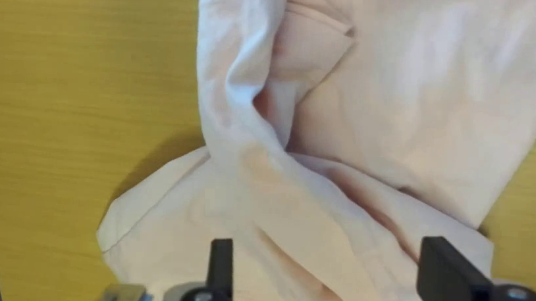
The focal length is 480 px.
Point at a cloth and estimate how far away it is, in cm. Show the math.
Position in the image: (382, 81)
Opposite edges: (197, 47), (507, 181)
Size in pixels = √((507 - 197)² + (181 - 47)²) = 338 px
True size ≈ 19.3 cm
Distance from the camera = focal length · true size / size in pixels = 480 · 19.3 / 338 = 27.4 cm
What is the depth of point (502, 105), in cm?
26.7
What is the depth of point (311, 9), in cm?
26.4
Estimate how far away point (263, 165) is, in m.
0.263
